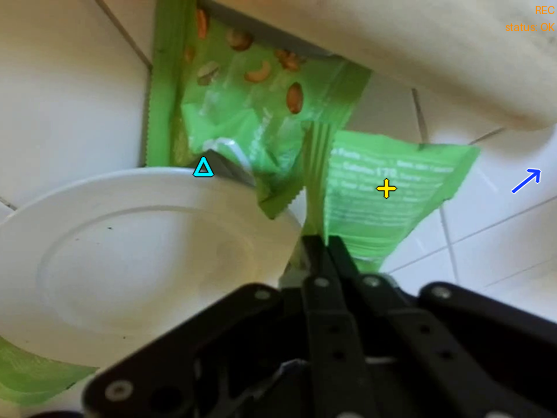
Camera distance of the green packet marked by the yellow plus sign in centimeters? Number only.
15.6
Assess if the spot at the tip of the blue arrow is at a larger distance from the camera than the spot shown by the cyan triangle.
Yes
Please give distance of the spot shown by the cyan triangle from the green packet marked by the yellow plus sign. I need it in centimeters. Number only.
10.5
